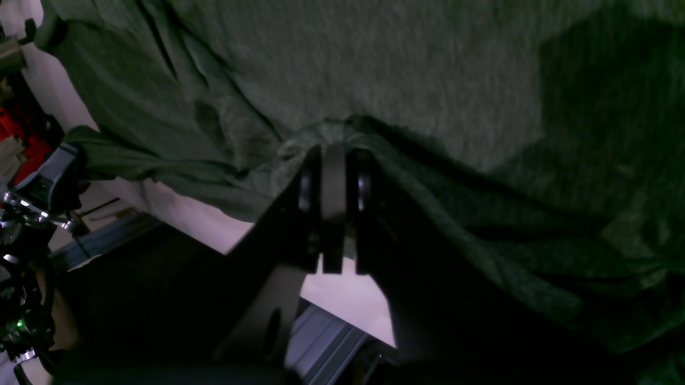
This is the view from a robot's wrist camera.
straight-line distance pixel column 517, row 20 to pixel column 386, row 24 (centimeters) ... 4.4
pixel column 461, row 39 camera depth (centimeters) ... 9.9
pixel column 463, row 27 range from camera (centimeters) ... 9.8
pixel column 386, row 24 camera range (centimeters) ... 10.9
dist pixel column 412, row 36 to pixel column 489, row 47 (centimeters) ... 2.7
